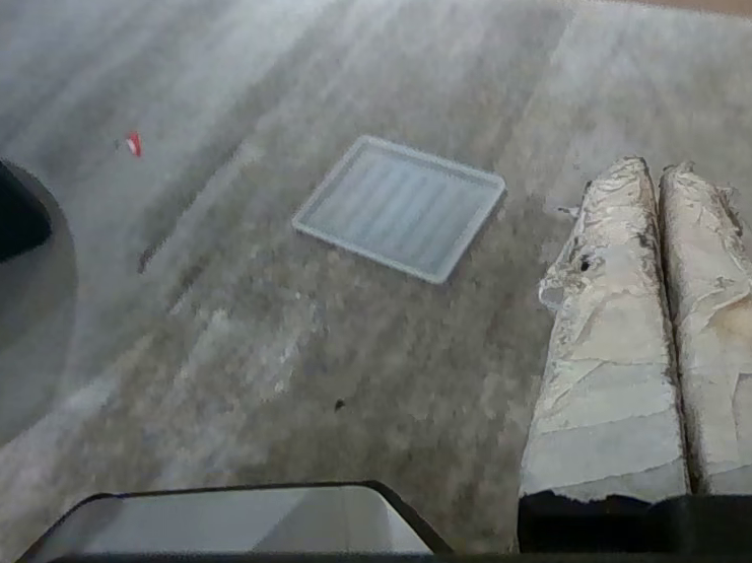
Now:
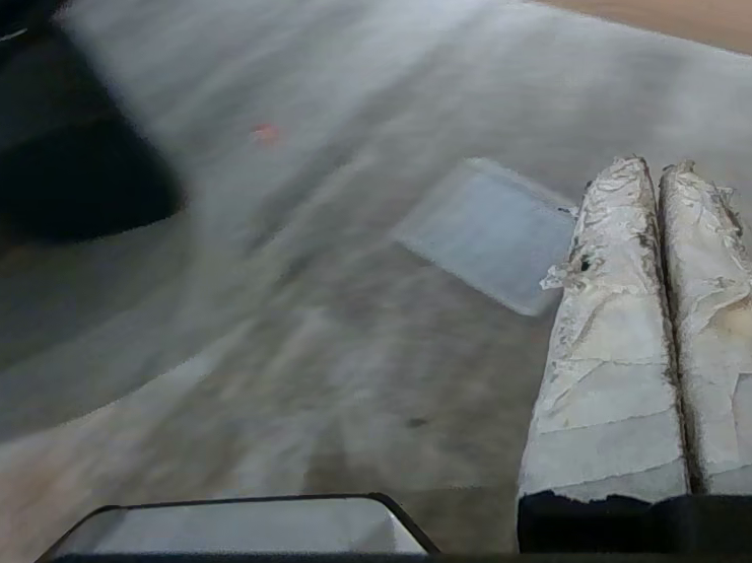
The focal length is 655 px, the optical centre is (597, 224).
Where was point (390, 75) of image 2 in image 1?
[264, 65]
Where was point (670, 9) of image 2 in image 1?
out of view
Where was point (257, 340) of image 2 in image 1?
[161, 352]
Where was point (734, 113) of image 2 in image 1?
[615, 59]
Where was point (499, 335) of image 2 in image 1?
[411, 306]
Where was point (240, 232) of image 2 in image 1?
[125, 247]
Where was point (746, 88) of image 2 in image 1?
[625, 34]
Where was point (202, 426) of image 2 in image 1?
[114, 448]
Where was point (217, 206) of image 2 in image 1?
[96, 224]
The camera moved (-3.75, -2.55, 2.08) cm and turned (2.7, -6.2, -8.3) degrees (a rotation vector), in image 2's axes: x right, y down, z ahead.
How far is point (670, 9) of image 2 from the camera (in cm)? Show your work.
In image 1: out of view, so can't triangulate
Depth ~ 124.3 cm
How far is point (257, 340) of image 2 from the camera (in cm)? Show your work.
In image 1: (161, 352)
Lens distortion: small
Corrected for the turn = (161, 352) rotated by (-2.7, 6.2, 8.3) degrees = (239, 319)
Shift in y = 319 - 340 = -21 px
Pixels from centre = 319 - 224 = 95 px
Depth = (focal length * move down - pixels from centre * move ahead) / shift = (655 * (-2.55) - 95 * 2.08) / (-21) = (-1670.25 - 197.6) / (-21) = -1867.85 / (-21) = 88.9 cm
